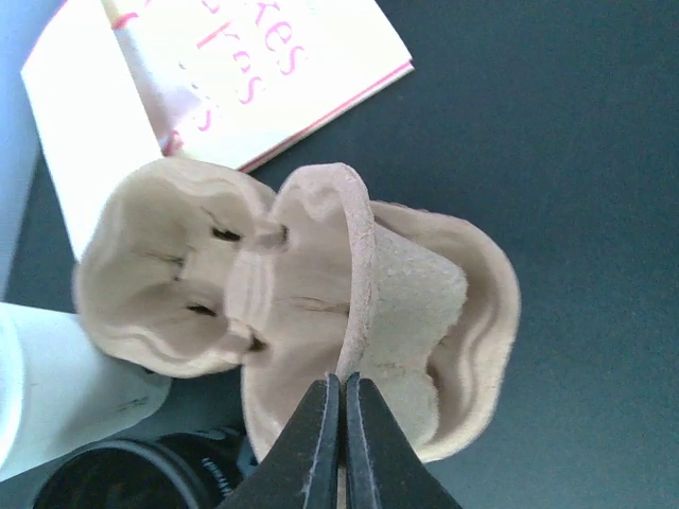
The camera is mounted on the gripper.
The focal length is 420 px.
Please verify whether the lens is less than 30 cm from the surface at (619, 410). yep
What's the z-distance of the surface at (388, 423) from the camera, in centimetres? 6.9
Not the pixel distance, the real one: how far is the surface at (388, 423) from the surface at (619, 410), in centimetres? 18.6
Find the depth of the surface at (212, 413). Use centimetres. 25.6
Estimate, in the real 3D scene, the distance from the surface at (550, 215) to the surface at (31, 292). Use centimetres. 36.9
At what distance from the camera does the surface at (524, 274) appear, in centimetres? 22.1
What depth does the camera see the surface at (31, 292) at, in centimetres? 31.9
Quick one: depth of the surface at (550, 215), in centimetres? 22.2
